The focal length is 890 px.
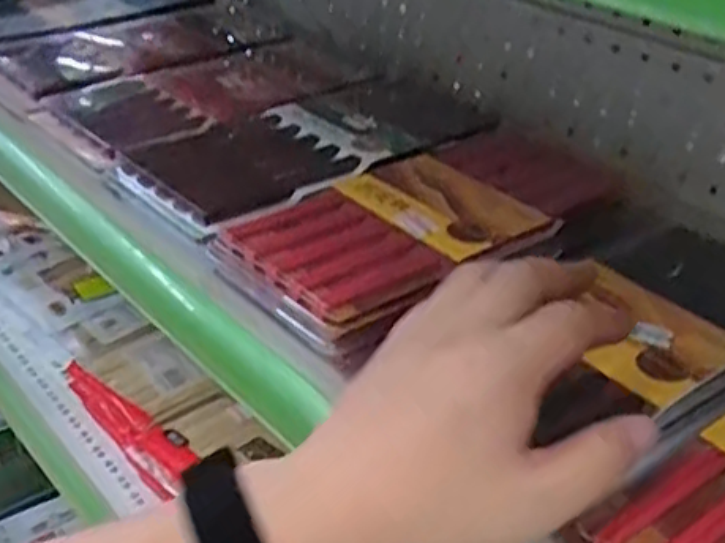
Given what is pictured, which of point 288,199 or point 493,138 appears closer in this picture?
point 288,199

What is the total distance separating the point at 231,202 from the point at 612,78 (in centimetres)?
31.4

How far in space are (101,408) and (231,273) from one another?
411 mm

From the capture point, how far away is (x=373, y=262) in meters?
0.47

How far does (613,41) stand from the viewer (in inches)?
25.50

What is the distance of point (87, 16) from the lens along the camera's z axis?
85.1 centimetres

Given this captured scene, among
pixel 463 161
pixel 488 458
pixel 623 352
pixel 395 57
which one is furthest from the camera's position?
pixel 395 57

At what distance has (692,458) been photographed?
0.38 meters

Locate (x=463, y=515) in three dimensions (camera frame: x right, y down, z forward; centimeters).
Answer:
(3.4, 8.2, 30.0)

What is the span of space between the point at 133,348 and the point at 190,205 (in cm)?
40.5

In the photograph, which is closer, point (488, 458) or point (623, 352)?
point (488, 458)

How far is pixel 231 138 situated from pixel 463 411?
0.33 meters

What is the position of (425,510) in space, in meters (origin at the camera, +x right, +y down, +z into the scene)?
(0.021, 0.080, 0.296)

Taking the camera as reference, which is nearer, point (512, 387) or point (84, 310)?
point (512, 387)

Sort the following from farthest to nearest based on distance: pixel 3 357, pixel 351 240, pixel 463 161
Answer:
pixel 3 357 > pixel 463 161 > pixel 351 240

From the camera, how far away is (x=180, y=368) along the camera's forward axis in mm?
844

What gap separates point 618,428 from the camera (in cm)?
32.0

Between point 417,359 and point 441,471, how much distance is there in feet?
0.16

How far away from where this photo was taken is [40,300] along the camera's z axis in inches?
40.39

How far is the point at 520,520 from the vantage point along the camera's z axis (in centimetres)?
30.4

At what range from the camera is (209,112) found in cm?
60.9

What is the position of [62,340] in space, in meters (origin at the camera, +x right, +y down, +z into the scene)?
(-0.320, 0.073, 0.940)

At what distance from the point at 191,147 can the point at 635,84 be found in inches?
12.73
